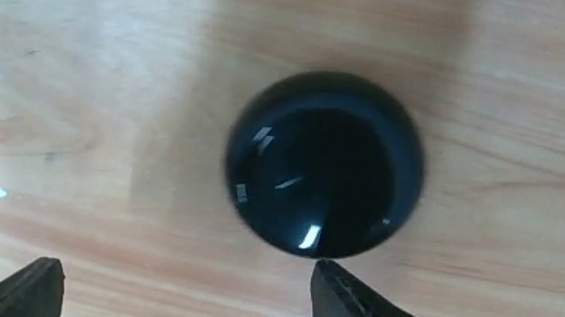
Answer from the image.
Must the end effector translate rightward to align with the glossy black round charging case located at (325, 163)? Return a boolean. true
